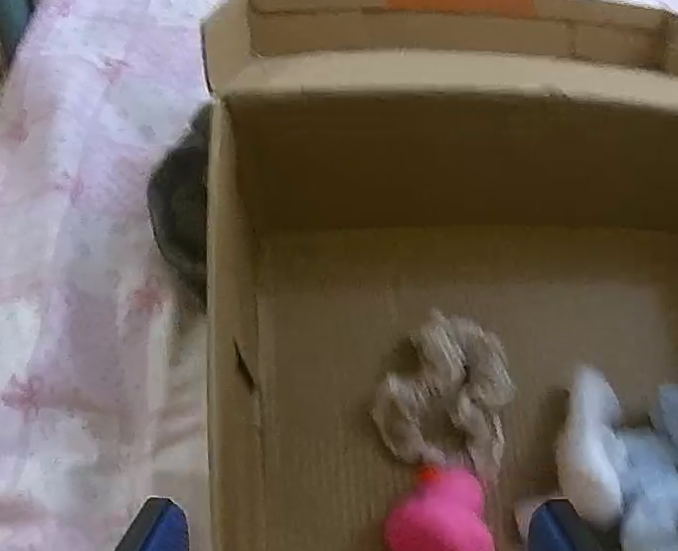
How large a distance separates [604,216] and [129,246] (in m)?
0.27

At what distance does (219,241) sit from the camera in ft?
0.63

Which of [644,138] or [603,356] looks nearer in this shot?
[644,138]

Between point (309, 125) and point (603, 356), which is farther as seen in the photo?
point (603, 356)

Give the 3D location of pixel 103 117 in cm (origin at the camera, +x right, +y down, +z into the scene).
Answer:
(-16.2, -11.2, 39.3)

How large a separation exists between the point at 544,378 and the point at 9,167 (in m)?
0.35

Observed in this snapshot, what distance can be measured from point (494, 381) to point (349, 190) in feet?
0.35

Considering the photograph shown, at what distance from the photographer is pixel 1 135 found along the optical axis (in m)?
0.39

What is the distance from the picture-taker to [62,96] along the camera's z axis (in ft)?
1.25

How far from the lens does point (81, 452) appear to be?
10.50 inches

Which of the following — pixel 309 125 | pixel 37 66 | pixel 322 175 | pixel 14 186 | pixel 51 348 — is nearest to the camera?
pixel 309 125

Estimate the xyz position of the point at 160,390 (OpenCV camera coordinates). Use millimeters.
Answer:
(-89, 56, 293)

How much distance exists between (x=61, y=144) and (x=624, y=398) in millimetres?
358

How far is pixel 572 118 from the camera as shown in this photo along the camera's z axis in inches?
8.98

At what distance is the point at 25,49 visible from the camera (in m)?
0.40

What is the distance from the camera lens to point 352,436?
0.26 meters

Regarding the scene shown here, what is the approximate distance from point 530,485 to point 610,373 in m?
0.07

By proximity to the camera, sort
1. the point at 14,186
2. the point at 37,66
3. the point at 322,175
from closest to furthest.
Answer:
1. the point at 322,175
2. the point at 14,186
3. the point at 37,66

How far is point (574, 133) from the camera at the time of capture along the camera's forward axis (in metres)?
0.24

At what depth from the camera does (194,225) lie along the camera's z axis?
1.050ft

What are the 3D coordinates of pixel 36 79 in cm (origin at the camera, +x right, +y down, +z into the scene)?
(-21.7, -14.6, 38.8)

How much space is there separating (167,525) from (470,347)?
0.636 ft

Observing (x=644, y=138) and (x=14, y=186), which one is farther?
(x=14, y=186)
